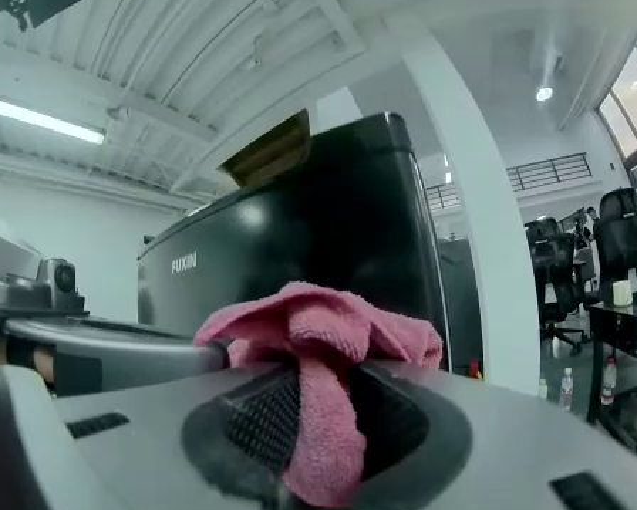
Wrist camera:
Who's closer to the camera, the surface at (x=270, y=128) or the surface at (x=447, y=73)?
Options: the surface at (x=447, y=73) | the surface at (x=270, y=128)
the surface at (x=447, y=73)

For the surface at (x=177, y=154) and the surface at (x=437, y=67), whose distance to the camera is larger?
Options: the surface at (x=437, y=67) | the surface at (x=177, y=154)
the surface at (x=177, y=154)

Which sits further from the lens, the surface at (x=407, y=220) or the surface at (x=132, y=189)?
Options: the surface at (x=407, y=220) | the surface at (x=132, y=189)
the surface at (x=132, y=189)

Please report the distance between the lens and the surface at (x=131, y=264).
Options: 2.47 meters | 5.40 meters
2.47 meters

